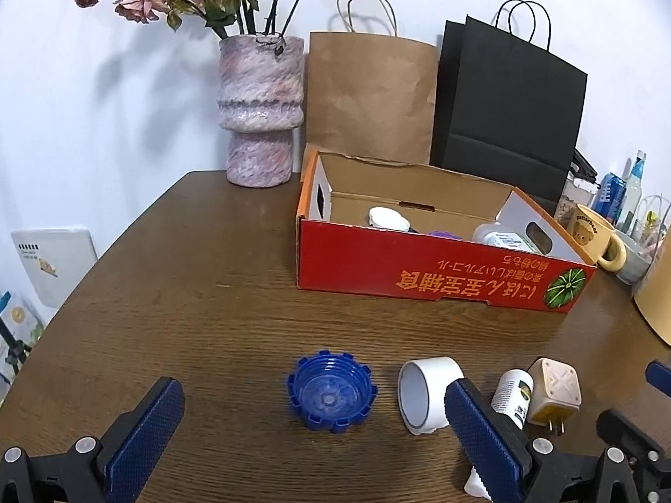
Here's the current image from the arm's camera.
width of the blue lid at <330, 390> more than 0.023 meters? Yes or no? Yes.
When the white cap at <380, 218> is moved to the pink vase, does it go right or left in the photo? Left.
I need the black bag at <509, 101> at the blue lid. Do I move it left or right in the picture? Left.
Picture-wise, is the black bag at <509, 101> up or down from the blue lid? Up.
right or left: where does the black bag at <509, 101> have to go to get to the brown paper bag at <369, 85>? Left.
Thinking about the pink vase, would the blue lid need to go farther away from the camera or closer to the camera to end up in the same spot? Farther.
